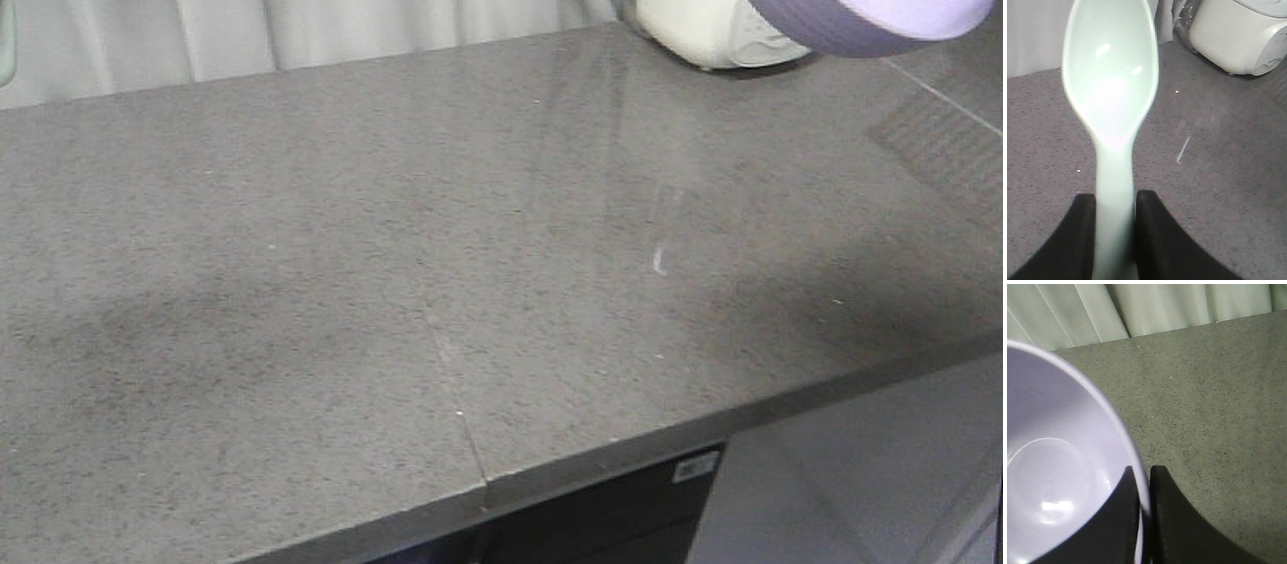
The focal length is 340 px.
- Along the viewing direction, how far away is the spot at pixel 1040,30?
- approximately 625 mm
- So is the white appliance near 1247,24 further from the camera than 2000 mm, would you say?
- no
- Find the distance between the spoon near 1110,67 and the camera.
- approximately 146 mm
